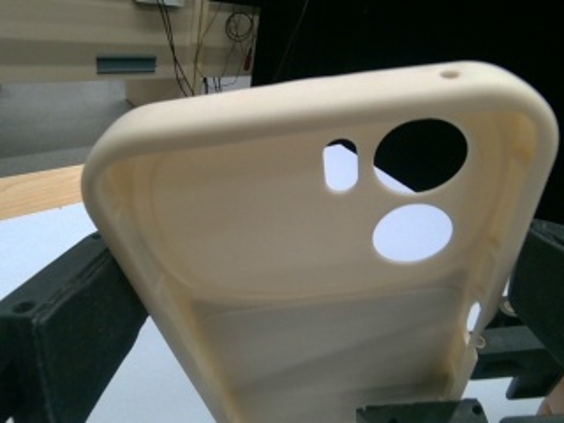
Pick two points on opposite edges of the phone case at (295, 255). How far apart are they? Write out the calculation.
Physical span ≈ 8.1 cm
Opposite edges: (130, 281), (531, 219)
Apparent span = √((531 - 130)² + (281 - 219)²) = 406 px
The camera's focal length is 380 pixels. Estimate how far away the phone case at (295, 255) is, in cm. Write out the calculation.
Distance = focal length × physical span / apparent span = 380 × 8.1 / 406 = 7.6 cm
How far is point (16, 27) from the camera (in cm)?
110.2
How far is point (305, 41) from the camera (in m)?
1.382
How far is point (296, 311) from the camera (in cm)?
9.4
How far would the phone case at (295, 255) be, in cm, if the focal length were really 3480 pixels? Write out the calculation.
Distance = focal length × physical span / apparent span = 3480 × 8.1 / 406 = 69.4 cm
